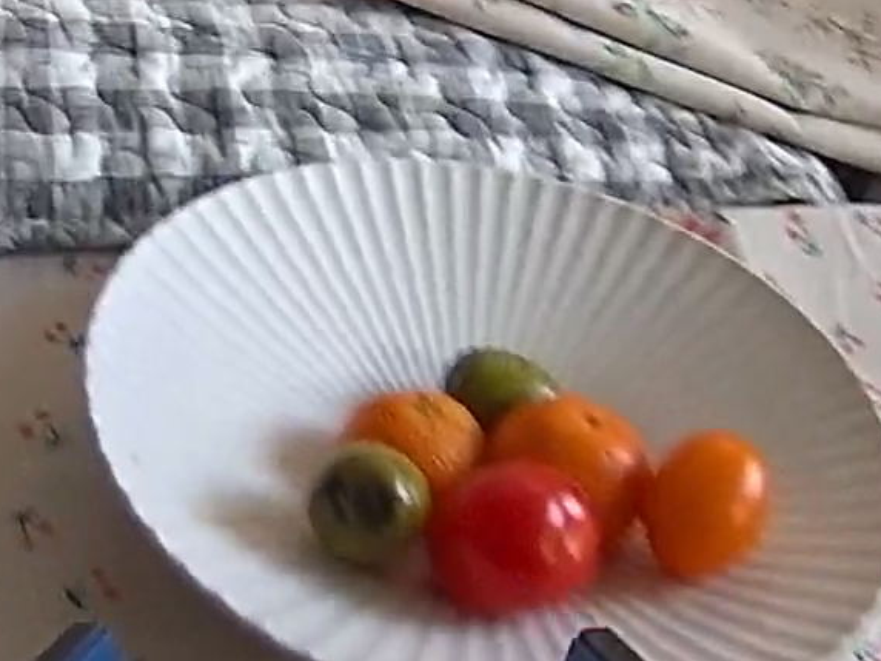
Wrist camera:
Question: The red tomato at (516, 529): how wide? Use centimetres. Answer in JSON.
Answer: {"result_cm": 3.7}

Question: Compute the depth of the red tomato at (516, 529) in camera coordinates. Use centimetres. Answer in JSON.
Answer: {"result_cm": 24.2}

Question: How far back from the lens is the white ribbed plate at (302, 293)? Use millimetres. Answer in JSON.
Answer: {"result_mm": 329}

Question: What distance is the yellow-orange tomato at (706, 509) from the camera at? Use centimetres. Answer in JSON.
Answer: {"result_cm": 26.1}

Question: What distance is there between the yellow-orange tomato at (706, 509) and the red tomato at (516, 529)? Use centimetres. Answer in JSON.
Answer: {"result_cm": 5.2}

